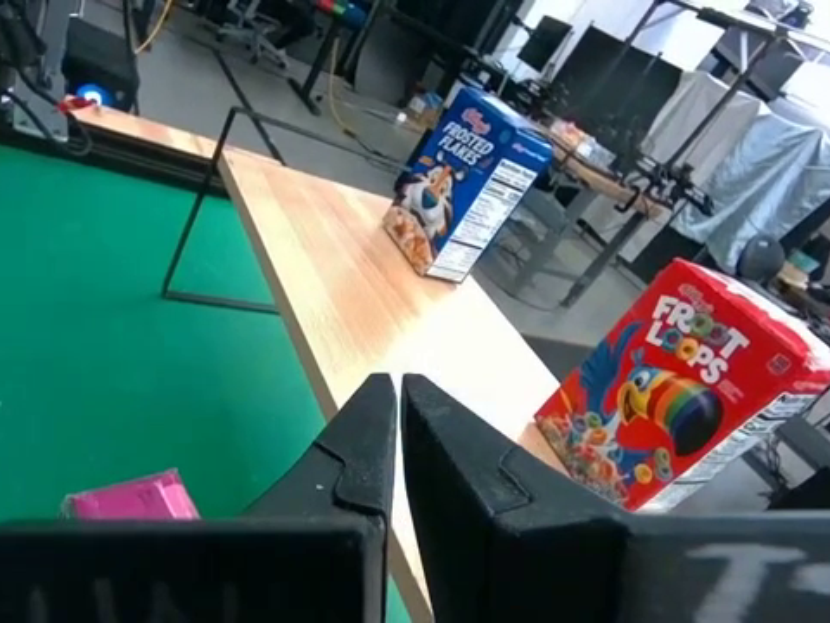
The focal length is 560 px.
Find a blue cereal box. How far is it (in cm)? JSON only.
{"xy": [479, 165], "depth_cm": 37.8}
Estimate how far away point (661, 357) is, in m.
0.269
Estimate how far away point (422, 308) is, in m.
0.372
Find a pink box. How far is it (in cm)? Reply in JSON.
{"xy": [147, 499], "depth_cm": 20.1}
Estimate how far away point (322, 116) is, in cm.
406.7
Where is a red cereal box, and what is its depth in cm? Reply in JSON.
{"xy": [709, 366], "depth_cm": 25.0}
